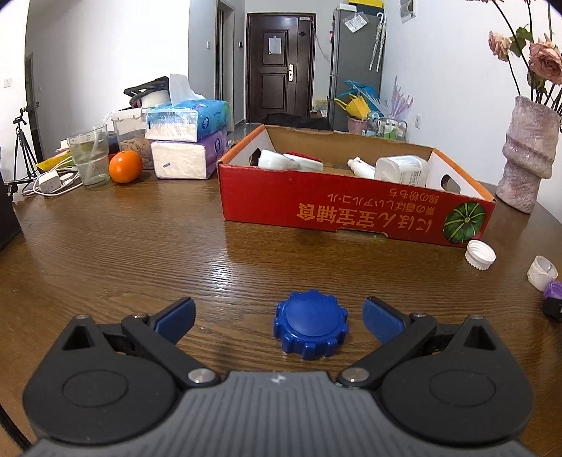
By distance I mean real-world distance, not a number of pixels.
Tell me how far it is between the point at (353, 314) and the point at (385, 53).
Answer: 116.2 inches
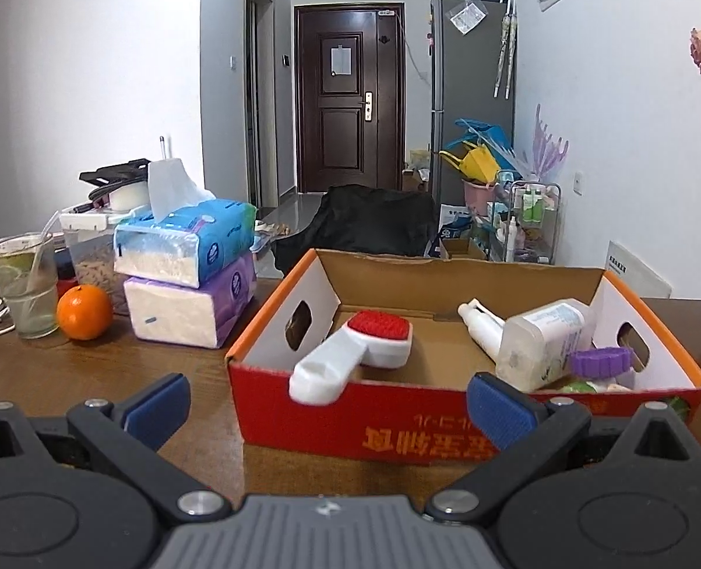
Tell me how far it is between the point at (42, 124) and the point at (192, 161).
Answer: 54.1 inches
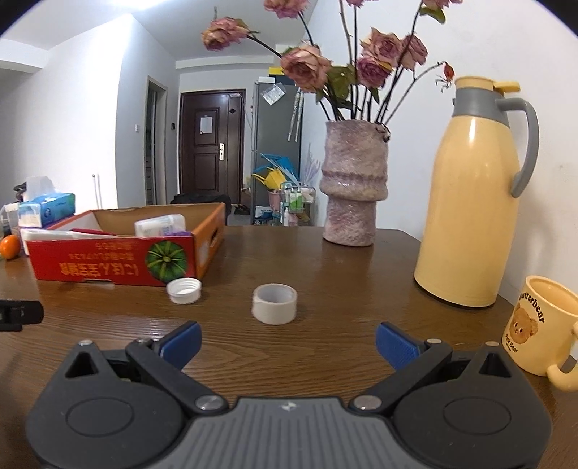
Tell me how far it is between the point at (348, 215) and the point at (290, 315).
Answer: 11.3 inches
